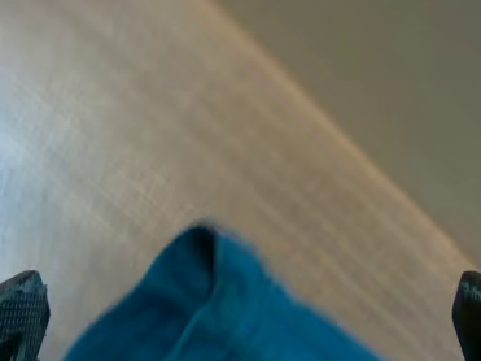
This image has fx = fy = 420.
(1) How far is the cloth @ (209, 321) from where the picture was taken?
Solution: 8.3 inches.
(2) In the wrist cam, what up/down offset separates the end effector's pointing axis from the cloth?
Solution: 3.9 inches down.
